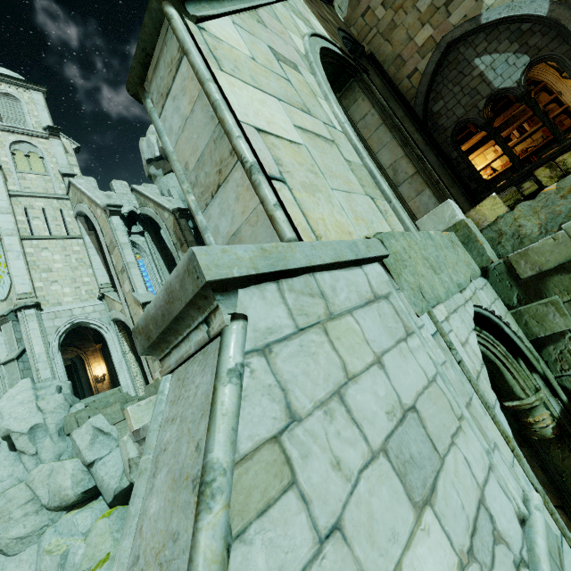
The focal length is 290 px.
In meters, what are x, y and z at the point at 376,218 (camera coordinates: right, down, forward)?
(0.85, -0.63, 2.68)

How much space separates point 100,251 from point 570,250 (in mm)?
23921

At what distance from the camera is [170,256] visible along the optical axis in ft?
78.6

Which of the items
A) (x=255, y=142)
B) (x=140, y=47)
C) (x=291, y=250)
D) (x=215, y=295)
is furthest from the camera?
(x=140, y=47)

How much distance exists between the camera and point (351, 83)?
22.1 ft

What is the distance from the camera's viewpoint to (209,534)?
73 centimetres

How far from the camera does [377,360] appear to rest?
1.55 m

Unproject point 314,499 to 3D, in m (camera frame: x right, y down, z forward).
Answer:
(0.10, 0.71, 0.95)

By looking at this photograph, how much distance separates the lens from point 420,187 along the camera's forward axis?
6047 millimetres

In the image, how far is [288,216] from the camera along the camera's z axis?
125 inches

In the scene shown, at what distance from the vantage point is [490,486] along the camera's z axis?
1655 millimetres

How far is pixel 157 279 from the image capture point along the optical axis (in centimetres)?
2247

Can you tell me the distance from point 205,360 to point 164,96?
2328 mm

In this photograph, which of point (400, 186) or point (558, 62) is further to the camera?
point (558, 62)

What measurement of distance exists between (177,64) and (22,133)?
1131 inches

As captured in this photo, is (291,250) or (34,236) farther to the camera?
(34,236)

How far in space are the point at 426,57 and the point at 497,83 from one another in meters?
2.41

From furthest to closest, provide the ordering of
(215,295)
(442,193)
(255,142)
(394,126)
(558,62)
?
1. (558,62)
2. (394,126)
3. (442,193)
4. (255,142)
5. (215,295)

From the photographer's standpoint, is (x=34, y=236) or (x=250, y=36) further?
(x=34, y=236)

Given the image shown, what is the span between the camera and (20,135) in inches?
845

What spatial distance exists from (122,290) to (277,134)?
17.2 metres

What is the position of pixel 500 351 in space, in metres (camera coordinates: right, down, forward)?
(2.97, 0.91, 3.94)

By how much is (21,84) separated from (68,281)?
63.5 ft
